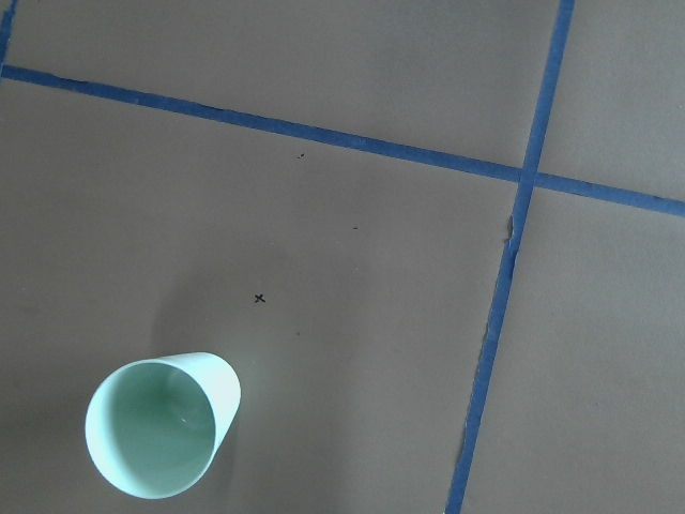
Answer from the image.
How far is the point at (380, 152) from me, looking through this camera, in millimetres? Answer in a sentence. The point at (380, 152) lies at roughly 349 mm from the camera.
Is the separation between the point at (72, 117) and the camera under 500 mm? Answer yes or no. yes
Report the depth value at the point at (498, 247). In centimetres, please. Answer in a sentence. Along the camera's viewing axis, the point at (498, 247) is 34.2 cm out.
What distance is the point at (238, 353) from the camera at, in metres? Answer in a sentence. Relative to the camera, the point at (238, 353) sits at a depth of 0.353 m.
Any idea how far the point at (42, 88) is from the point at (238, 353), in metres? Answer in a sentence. The point at (42, 88) and the point at (238, 353) sit about 0.245 m from each other.
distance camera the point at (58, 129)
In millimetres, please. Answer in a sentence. Relative to the camera, the point at (58, 129) sits at a depth of 365 mm.
